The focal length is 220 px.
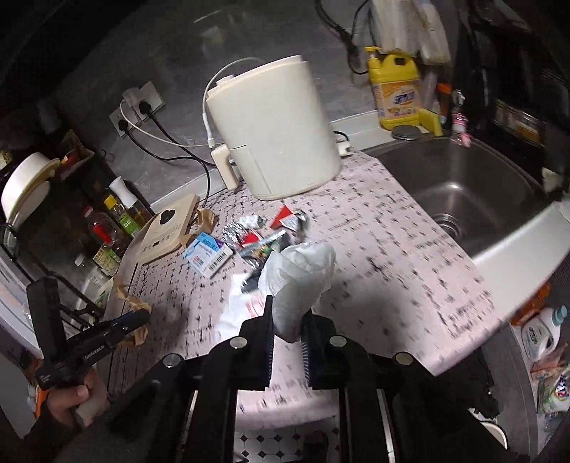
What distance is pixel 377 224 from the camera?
0.991ft

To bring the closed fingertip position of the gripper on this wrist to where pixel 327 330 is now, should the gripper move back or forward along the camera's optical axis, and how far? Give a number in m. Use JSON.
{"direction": "back", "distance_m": 0.039}

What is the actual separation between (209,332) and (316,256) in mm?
234

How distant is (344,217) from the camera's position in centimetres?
34.3

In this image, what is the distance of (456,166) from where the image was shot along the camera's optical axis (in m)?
0.42

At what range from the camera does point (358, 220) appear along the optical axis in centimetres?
32.6

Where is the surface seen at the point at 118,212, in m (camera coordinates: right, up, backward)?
(-0.504, 0.094, -0.521)

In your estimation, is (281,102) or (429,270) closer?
(429,270)

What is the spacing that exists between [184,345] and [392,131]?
0.65 m

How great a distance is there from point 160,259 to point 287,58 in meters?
0.50

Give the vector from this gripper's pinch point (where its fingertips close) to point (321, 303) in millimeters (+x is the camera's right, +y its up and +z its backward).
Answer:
(43, -36, -128)

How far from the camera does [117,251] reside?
1.638 ft

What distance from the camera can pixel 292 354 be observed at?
0.23 metres

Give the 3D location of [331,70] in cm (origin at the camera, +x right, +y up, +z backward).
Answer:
(12.1, 45.5, -43.2)

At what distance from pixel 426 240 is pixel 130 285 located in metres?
0.64

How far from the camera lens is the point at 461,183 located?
43.7 cm

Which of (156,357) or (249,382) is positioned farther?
(156,357)

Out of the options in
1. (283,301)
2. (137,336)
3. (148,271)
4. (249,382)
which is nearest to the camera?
(249,382)

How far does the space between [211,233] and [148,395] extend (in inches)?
16.92

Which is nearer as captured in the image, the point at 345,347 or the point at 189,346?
the point at 345,347

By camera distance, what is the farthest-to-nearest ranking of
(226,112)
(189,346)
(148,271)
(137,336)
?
(148,271)
(226,112)
(189,346)
(137,336)

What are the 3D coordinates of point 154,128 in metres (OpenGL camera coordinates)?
(-0.367, 0.326, -0.474)

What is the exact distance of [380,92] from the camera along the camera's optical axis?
42.1 centimetres

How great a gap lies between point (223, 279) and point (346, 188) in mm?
271

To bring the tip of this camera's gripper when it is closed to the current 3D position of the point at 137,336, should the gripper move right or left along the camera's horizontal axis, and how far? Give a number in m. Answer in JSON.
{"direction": "left", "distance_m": 0.184}

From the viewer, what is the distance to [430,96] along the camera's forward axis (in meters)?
0.43

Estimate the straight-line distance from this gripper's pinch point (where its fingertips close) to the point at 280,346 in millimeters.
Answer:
137
